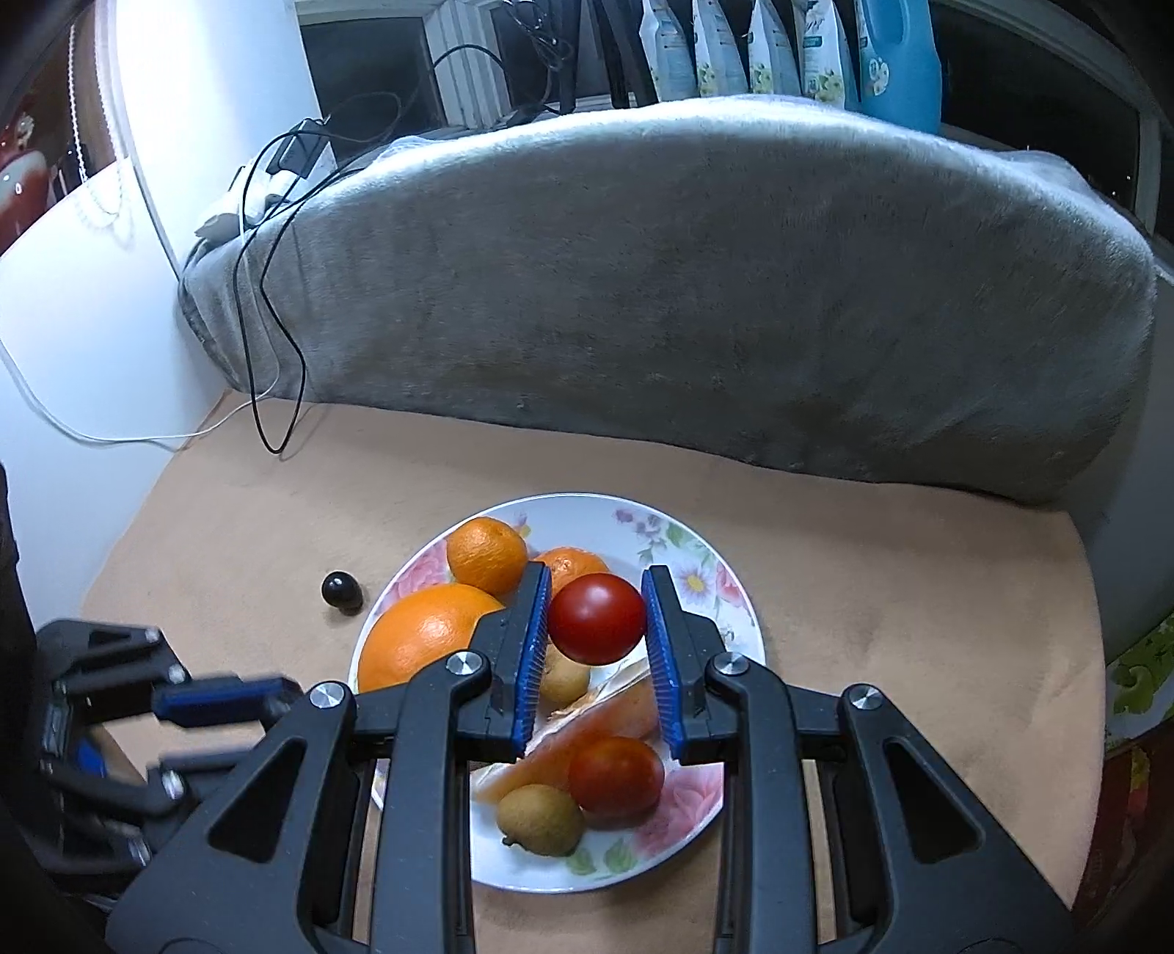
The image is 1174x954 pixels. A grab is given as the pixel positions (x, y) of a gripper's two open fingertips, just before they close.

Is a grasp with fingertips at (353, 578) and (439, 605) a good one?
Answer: No

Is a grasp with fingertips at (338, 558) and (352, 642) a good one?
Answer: Yes

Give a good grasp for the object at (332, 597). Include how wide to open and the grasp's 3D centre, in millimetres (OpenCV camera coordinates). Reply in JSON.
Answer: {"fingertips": [[325, 624], [368, 567]], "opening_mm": 44, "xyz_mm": [-142, 76, 227]}

